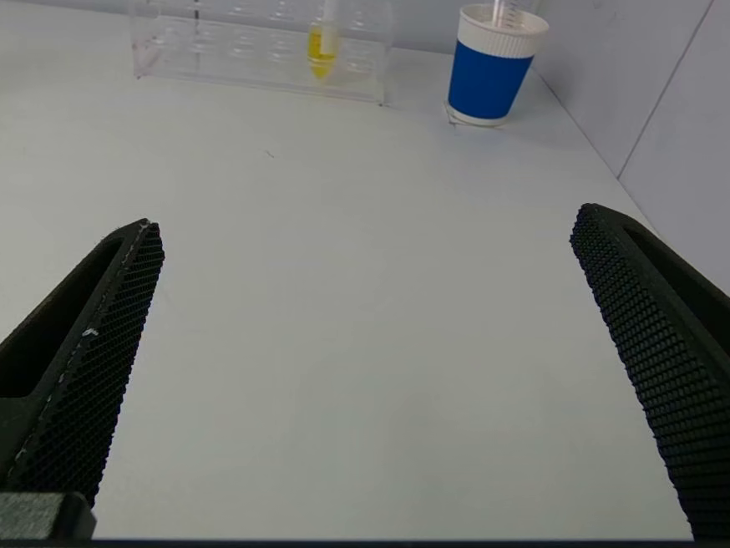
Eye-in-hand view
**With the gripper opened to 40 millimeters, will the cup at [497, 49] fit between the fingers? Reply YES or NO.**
NO

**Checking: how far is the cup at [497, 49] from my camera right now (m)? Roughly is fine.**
0.46 meters

